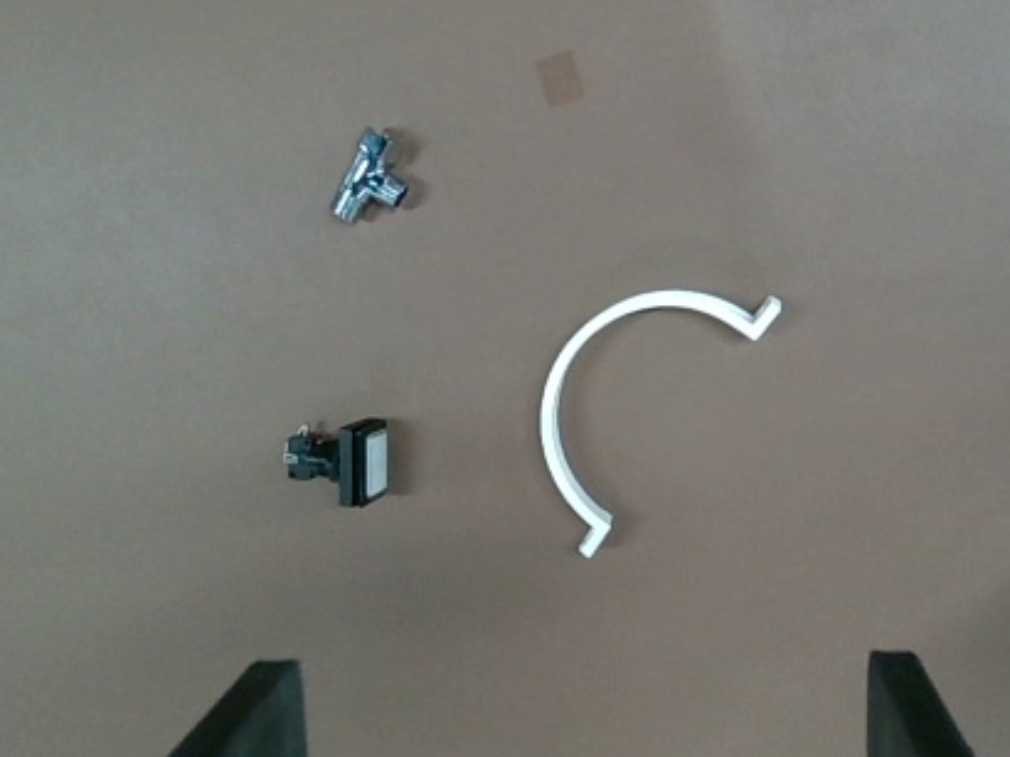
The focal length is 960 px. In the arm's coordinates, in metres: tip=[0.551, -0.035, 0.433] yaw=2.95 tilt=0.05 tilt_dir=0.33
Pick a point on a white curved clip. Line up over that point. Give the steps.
White curved clip: pixel (688, 302)
Where the gripper would land: (666, 333)
Offset right in the image ~ 0.014 m
Offset up in the image ~ 0.021 m
Image right, in the arm's axes = (cos(yaw), sin(yaw)) = (cos(2.95), sin(2.95)) = (-0.982, 0.190)
Image up, in the arm's axes = (-sin(yaw), cos(yaw)) = (-0.190, -0.982)
Move = offset right * image right + offset up * image up = 0.014 * (-0.982, 0.190) + 0.021 * (-0.190, -0.982) = (-0.018, -0.018) m
Target = tip + move = (0.551, -0.035) + (-0.018, -0.018) = (0.533, -0.053) m
Length of the move = sqrt((-0.018)**2 + (-0.018)**2) = 0.025 m
Lined up to begin with (within 0.02 m)? 0.025 >= 0.02, so no
